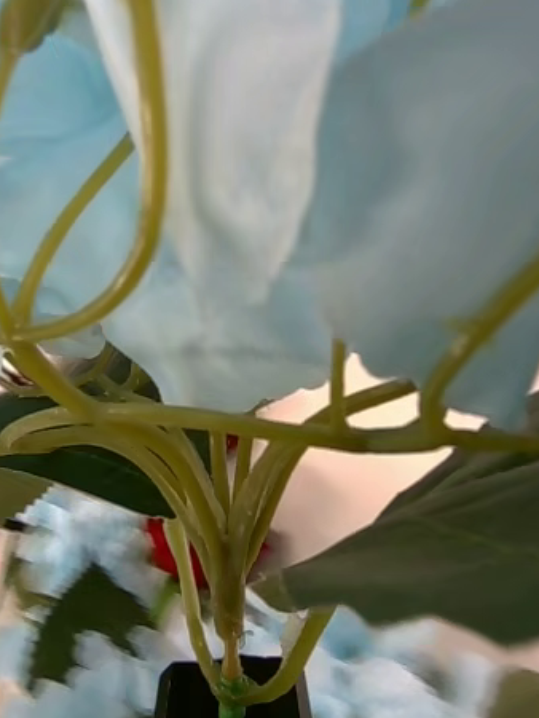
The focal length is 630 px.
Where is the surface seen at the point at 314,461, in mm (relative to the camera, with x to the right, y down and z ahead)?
(28, 65, 396)

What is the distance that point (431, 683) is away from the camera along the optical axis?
295 mm

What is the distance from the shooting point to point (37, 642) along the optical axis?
318mm

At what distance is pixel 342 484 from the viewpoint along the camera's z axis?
37.6cm

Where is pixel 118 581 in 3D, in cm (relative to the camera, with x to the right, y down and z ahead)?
(-9.5, 14.1, 38.8)

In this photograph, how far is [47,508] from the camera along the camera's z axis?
17.46 inches

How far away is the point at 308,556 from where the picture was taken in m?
0.369

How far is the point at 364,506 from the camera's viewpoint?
35.9 cm

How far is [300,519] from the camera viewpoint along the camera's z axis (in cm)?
38.5

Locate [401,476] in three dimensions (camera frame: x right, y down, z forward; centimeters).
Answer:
(7.2, 6.5, 35.2)

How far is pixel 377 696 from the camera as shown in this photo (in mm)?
222

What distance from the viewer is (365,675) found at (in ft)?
0.741
